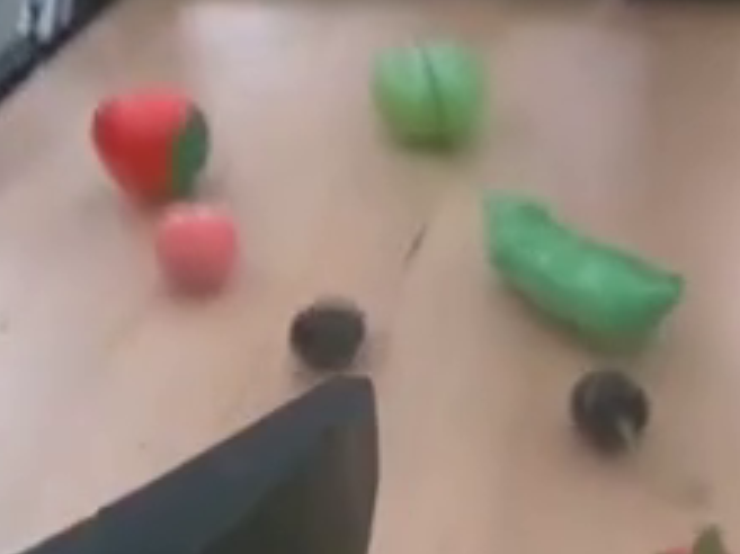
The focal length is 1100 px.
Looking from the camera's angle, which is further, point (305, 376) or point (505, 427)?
point (305, 376)

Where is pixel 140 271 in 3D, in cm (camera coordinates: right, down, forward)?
(-8.6, -0.2, 45.0)

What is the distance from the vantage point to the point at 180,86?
0.59 metres

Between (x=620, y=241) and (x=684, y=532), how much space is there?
0.499 feet

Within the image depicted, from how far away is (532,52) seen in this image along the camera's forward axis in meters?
0.59

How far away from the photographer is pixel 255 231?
1.533 ft

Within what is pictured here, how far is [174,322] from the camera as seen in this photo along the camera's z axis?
0.42 meters

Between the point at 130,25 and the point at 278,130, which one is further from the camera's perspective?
the point at 130,25

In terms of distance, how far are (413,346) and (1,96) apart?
1.001ft

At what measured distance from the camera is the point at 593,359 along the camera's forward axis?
1.241ft

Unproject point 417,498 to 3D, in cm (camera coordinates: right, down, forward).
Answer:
(1.5, 6.7, 33.5)

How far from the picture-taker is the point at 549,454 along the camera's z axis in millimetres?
345

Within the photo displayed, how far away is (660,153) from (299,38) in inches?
9.05

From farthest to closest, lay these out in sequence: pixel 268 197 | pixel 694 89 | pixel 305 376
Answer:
pixel 694 89 → pixel 268 197 → pixel 305 376

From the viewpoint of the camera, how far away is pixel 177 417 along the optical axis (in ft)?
1.24

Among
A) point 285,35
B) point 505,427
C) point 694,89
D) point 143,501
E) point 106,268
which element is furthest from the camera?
point 285,35

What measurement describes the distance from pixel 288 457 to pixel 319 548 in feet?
0.03

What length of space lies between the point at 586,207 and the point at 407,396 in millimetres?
136

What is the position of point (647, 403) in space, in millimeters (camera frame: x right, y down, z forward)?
(87, 40, 334)

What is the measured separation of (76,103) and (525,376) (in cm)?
30.9

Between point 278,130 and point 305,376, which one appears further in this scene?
point 278,130

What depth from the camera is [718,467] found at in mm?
330

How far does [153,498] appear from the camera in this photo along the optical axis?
8.2cm
